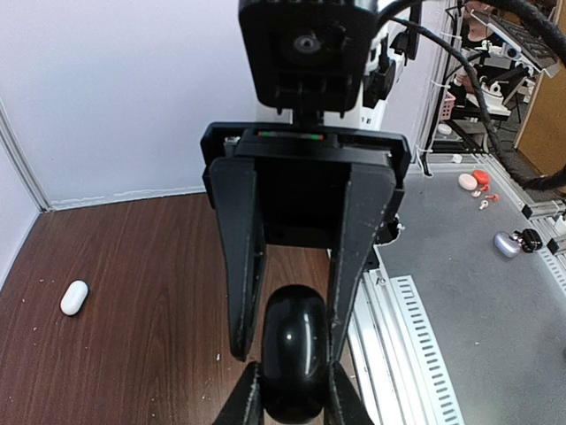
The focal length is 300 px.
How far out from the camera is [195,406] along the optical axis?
322 mm

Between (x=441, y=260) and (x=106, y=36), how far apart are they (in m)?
0.752

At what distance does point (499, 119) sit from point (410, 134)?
710 mm

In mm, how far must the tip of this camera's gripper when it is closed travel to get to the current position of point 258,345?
321

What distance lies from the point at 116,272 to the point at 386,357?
0.471m

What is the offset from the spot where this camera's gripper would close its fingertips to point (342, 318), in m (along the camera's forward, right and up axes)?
(0.010, 0.018, 0.018)

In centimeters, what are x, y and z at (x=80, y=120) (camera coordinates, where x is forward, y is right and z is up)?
(51.9, -46.5, 22.2)

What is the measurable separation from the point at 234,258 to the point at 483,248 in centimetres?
55.8

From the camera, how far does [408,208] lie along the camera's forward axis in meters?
0.579

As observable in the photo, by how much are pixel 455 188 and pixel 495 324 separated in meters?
0.351

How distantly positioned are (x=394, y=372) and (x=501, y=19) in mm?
658

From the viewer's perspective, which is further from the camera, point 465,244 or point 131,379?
point 465,244

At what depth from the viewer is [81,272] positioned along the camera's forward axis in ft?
1.539

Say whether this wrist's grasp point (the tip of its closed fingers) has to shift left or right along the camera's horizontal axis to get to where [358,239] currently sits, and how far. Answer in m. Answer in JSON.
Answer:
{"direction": "right", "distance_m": 0.025}

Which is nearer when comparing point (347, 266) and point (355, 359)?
point (347, 266)

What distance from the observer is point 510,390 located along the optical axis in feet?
1.002

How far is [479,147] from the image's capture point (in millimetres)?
785

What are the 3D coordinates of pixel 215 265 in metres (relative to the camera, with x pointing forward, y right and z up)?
(0.488, -0.127, -0.073)

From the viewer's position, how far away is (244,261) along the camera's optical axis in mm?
110

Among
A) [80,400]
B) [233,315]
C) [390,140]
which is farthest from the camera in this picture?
[80,400]

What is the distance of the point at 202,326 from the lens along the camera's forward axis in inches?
16.06

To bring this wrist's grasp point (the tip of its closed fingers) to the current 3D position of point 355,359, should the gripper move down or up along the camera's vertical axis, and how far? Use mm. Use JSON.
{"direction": "down", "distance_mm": 134}

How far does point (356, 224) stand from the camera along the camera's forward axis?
11.3cm

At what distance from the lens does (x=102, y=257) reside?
1.630 ft

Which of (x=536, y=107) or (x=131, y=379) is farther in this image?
(x=536, y=107)

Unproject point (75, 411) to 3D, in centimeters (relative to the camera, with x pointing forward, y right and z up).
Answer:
(29.1, -31.0, -27.3)

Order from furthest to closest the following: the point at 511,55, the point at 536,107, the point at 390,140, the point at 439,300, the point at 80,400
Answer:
the point at 536,107
the point at 511,55
the point at 439,300
the point at 80,400
the point at 390,140
